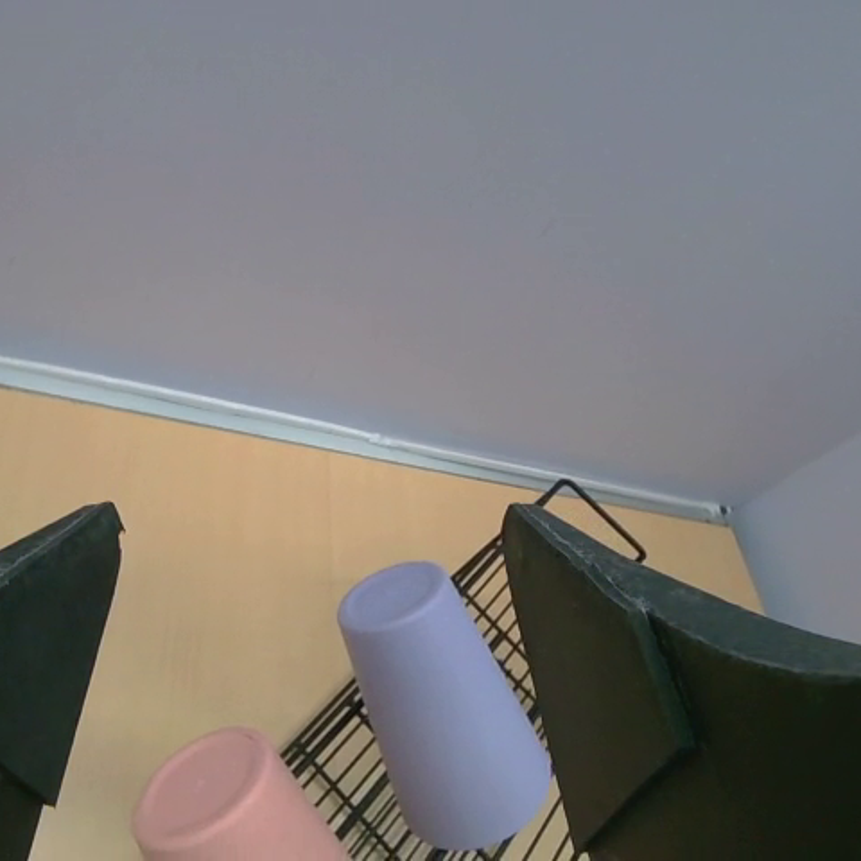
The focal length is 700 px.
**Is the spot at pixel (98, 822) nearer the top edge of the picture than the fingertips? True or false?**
false

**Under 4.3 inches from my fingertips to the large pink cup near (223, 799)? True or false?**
false

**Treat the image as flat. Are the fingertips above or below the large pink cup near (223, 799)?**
above

